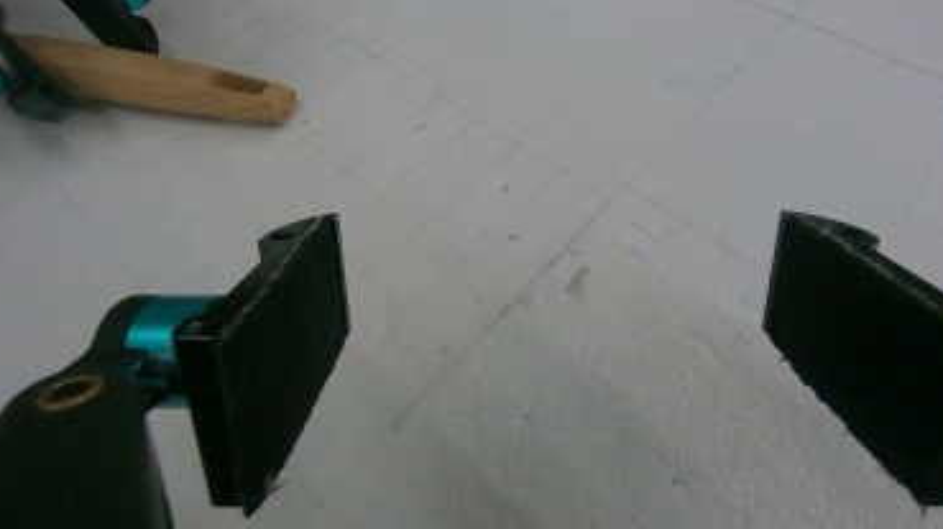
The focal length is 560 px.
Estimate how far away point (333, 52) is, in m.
0.229
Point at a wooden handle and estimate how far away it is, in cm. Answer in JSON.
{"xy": [116, 75], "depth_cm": 19.9}
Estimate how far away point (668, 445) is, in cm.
13.9
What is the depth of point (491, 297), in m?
0.164
